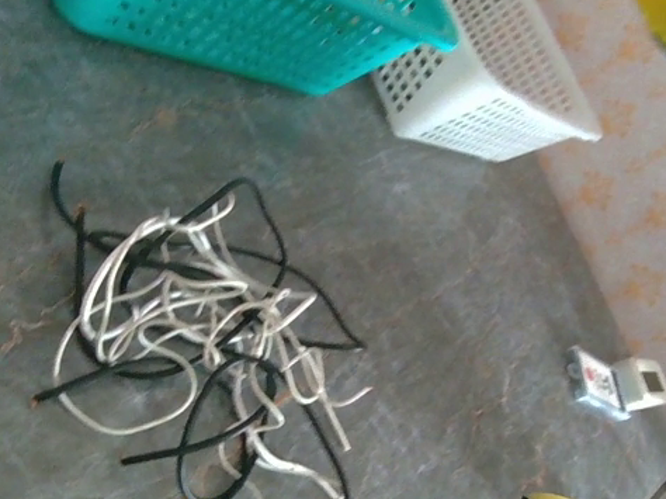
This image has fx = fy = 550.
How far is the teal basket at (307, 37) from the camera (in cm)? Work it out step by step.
Actual size ≈ 21.7 cm
Opposite edges: (106, 37), (457, 37)
Size in the image = 457 - 106 = 351 px
Distance = focal length × actual size / size in the image = 550 × 21.7 / 351 = 34.0 cm
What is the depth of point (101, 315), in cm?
23.3
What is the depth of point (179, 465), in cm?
22.0
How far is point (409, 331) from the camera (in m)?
0.383
